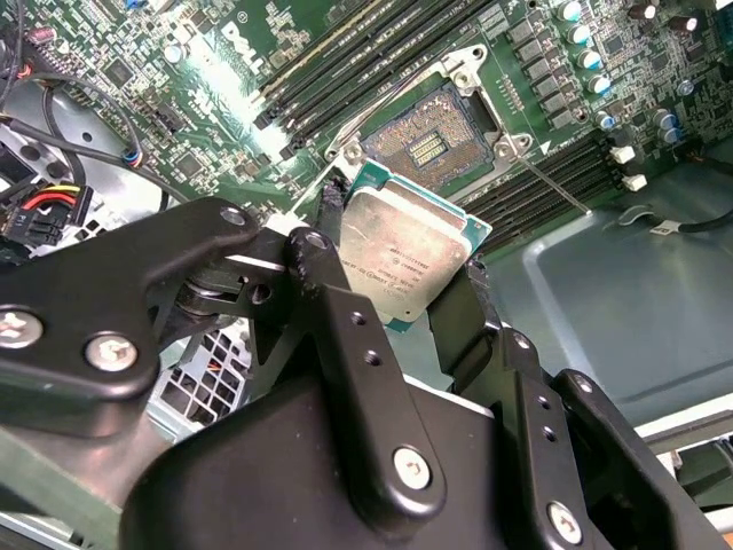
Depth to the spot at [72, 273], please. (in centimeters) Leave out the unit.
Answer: 7.1
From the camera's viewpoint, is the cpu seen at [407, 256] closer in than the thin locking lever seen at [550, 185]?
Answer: Yes.
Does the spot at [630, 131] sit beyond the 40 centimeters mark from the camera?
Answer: No.
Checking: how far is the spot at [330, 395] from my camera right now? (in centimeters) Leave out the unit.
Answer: 7.6
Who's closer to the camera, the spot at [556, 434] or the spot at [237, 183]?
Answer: spot at [556, 434]
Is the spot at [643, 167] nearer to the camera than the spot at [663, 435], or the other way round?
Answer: spot at [663, 435]
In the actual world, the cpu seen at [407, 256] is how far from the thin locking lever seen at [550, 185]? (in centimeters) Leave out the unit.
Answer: 16.3
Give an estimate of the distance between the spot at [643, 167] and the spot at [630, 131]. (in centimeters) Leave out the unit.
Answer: 2.2
